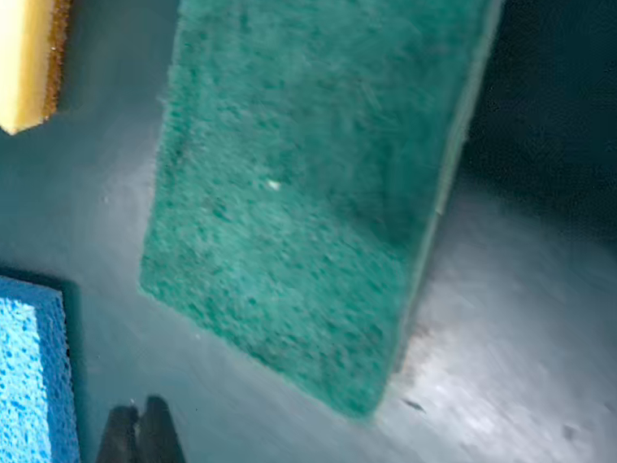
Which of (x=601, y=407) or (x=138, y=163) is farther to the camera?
(x=138, y=163)

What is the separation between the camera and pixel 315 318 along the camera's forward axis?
0.473 feet

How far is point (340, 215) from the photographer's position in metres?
0.14

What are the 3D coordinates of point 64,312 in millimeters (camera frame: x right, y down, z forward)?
(-94, 31, 205)

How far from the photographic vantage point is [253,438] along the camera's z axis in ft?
0.61

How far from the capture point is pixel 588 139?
13.6cm

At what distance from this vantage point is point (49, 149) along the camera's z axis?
187 millimetres

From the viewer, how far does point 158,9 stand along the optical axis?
15.8 cm

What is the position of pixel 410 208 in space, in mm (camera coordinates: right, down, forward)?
(19, -5, 129)

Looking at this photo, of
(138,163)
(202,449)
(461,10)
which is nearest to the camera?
(461,10)

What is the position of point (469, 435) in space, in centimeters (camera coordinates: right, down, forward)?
(3.5, 4.4, 16.2)

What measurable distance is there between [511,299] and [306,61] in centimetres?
6.8

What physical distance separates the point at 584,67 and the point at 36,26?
141 millimetres

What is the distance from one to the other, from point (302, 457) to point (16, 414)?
0.372ft

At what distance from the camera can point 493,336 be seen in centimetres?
15.4

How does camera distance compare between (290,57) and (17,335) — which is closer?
(290,57)

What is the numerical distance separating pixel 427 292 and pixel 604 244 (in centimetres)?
3.6

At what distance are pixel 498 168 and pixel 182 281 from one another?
81 mm

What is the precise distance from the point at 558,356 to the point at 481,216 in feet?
0.10

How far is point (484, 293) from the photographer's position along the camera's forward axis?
0.497ft

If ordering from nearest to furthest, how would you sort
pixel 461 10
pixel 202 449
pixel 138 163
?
pixel 461 10 → pixel 138 163 → pixel 202 449

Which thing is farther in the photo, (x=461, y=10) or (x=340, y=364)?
(x=340, y=364)

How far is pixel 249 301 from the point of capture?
5.93 inches
